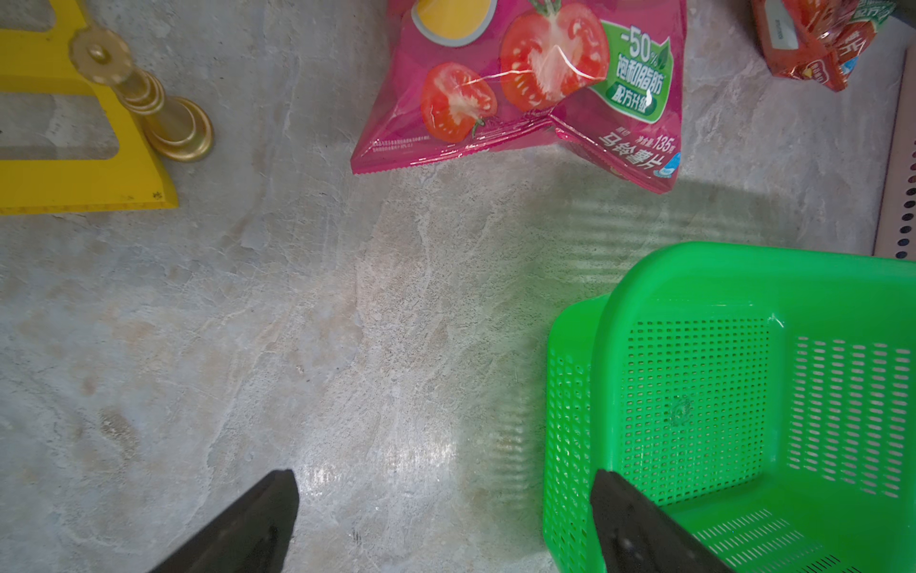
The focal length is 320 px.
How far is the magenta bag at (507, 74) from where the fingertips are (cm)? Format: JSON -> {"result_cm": 15.9}
